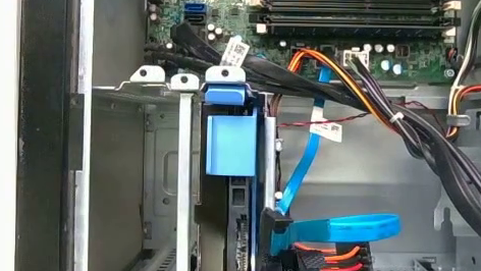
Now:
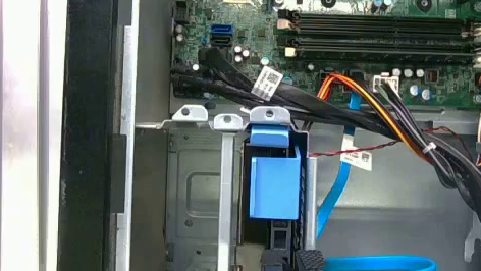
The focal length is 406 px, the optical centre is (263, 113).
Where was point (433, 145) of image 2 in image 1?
[400, 114]
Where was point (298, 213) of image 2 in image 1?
[254, 169]
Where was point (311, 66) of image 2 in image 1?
[283, 43]
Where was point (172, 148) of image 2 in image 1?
[149, 127]
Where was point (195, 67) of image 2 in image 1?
[168, 45]
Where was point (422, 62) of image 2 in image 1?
[393, 37]
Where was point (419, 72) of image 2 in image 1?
[390, 47]
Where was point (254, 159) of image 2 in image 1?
[210, 117]
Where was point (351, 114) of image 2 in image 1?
[319, 86]
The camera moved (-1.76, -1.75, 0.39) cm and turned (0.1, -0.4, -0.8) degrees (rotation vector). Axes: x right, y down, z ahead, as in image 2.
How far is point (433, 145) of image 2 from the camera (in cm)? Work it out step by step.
Match in image 1: (400, 114)
Lens distortion: small
With the camera's turn undone = (400, 114) rotated by (-0.1, 0.4, 0.8) degrees = (403, 117)
Disparity in x = 403 - 433 = -30 px
Pixels from centre = 403 - 263 = 140 px
Depth = (focal length · move right - pixels from centre · move ahead) / disparity = (406 · (-1.76) - 140 · 0.39) / (-30) = (-714.56 - 54.6) / (-30) = -769.16 / (-30) = 25.6 cm
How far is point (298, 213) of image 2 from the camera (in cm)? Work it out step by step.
Match in image 1: (254, 169)
Lens distortion: small
With the camera's turn undone = (254, 169) rotated by (-0.1, 0.4, 0.8) degrees = (256, 170)
Disparity in y = 170 - 213 = -43 px
Pixels from centre = 170 - 113 = 57 px
Depth = (focal length · move down - pixels from centre · move ahead) / disparity = (406 · (-1.75) - 57 · 0.39) / (-43) = (-710.5 - 22.23) / (-43) = -732.73 / (-43) = 17.0 cm
